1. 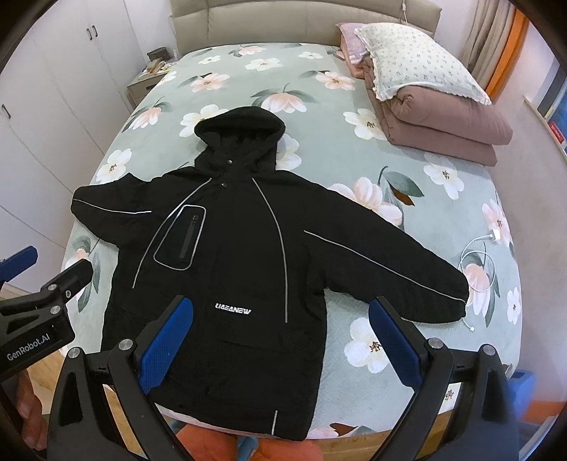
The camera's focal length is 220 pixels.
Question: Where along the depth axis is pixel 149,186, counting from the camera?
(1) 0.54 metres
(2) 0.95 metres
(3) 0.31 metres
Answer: 1

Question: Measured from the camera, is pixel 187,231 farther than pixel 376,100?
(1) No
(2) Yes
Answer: 1

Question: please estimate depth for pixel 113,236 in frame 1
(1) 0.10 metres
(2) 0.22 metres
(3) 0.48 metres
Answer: 3

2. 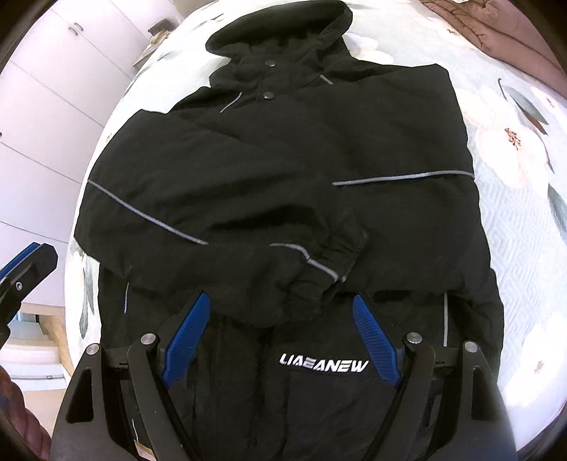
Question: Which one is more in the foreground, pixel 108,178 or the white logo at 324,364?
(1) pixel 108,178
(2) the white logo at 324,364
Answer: 2

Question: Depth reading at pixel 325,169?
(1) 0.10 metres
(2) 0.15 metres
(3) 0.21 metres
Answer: 3

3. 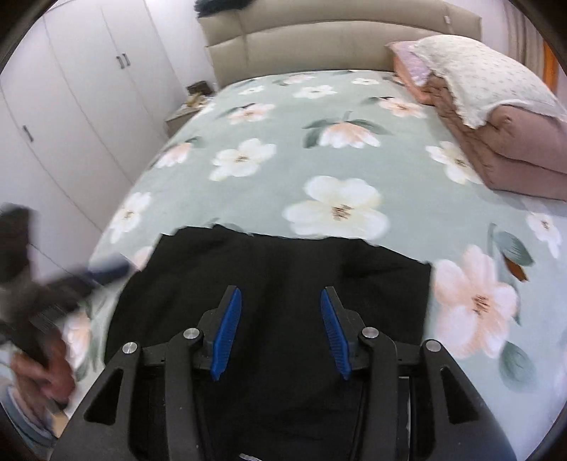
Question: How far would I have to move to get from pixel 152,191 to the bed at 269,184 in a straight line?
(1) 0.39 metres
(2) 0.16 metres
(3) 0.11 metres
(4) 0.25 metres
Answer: 1

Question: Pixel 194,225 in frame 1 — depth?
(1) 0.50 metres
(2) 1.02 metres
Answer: 1

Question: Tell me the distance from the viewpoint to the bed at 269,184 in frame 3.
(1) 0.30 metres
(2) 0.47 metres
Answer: 2

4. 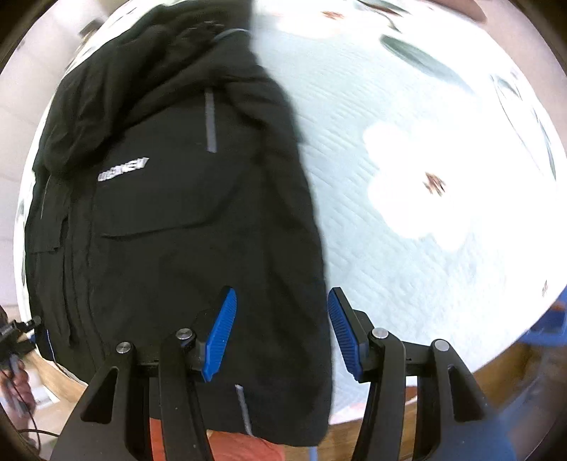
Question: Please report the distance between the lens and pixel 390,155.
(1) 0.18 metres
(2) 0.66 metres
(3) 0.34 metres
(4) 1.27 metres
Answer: 1

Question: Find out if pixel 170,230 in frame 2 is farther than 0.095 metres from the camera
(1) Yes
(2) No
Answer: 1

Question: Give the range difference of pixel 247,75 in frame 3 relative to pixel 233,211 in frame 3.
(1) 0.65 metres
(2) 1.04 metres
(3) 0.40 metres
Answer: 1

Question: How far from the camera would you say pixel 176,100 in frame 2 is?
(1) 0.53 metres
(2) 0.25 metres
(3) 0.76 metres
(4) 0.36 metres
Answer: 4

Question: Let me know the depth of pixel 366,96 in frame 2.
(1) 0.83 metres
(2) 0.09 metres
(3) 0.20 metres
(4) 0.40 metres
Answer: 3

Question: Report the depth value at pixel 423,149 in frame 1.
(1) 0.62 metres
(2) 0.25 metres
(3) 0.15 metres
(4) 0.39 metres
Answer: 1

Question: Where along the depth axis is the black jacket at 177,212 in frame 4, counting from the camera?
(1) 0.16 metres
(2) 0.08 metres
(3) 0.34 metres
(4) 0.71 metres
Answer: 1

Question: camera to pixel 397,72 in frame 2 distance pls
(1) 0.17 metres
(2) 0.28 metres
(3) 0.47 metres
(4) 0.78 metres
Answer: 1

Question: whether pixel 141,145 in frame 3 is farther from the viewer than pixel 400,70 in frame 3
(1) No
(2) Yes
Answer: 2

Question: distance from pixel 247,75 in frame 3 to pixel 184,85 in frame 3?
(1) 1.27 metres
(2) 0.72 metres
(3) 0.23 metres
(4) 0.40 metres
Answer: 2

